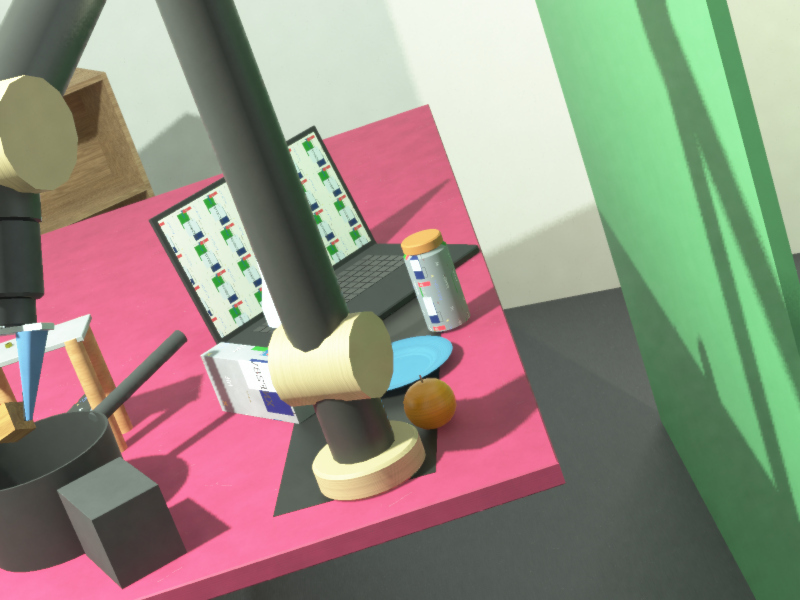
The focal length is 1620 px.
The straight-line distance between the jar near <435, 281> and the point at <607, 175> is 1.02 m.
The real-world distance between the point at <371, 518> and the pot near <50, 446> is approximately 0.53 m.
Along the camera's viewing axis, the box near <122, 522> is 1.84 m out.
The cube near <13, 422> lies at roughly 1.38 m from the camera.
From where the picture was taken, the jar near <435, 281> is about 2.22 m away.
